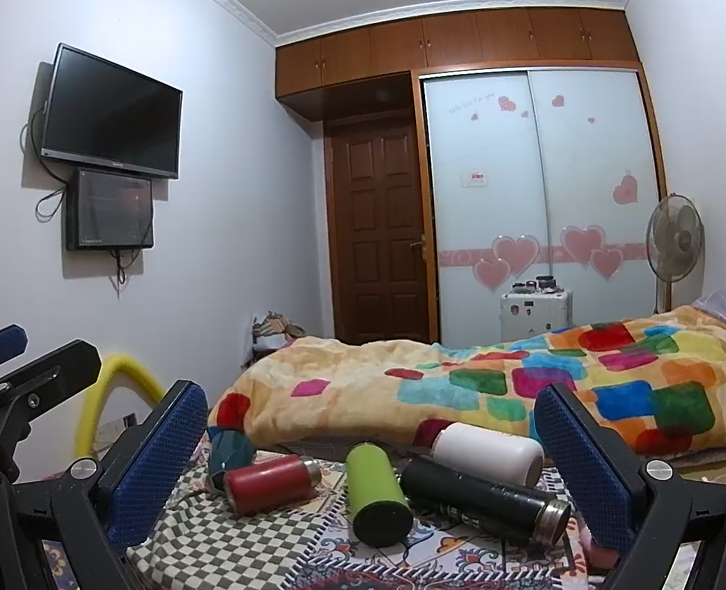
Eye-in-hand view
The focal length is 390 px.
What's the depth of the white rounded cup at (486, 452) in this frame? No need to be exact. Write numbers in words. forty-three centimetres
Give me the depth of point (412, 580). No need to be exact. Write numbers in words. thirty centimetres
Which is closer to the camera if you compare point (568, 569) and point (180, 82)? point (568, 569)
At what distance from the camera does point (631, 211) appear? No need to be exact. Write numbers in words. one hundred ninety-one centimetres
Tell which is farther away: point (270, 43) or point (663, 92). point (270, 43)
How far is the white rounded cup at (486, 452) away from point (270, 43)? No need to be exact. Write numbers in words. two hundred ninety-six centimetres
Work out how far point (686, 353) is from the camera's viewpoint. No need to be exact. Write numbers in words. seventy-nine centimetres
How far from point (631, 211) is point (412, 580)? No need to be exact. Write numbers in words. two hundred thirty-six centimetres
